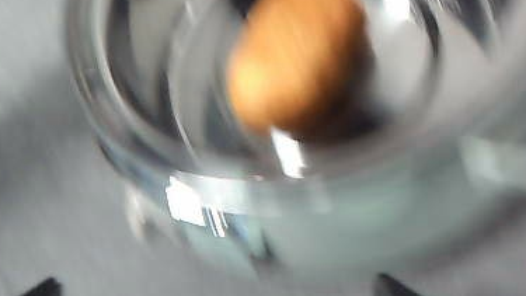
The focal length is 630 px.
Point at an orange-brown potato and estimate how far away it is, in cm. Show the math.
Location: (302, 45)
Edge pixels: (247, 25), (349, 81)
Size in pixels = sqrt((349 - 247)^2 + (81 - 25)^2) = 116 px
True size: about 6.3 cm
Depth = focal length * true size / size in pixels = 630 * 6.3 / 116 = 34.2 cm
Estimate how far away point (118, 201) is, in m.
0.44
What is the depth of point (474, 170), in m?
0.25
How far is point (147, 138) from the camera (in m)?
0.30
